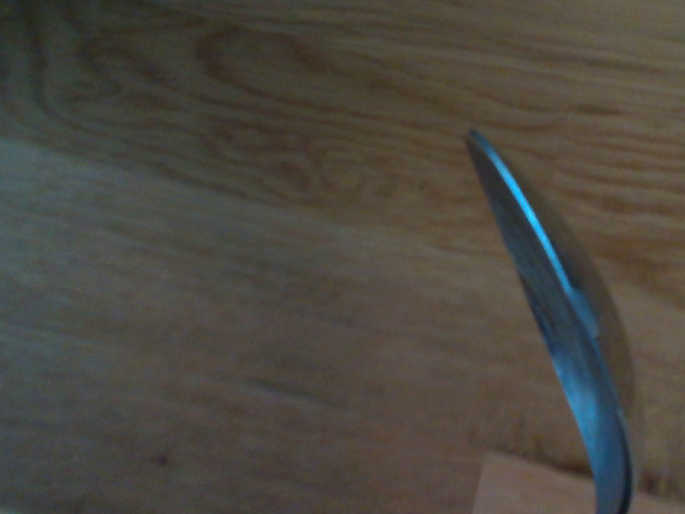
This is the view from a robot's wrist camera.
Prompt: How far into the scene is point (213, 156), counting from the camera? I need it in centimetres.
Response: About 23 cm

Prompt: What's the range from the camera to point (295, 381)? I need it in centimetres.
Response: About 22 cm

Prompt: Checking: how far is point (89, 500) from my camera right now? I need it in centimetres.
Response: About 23 cm

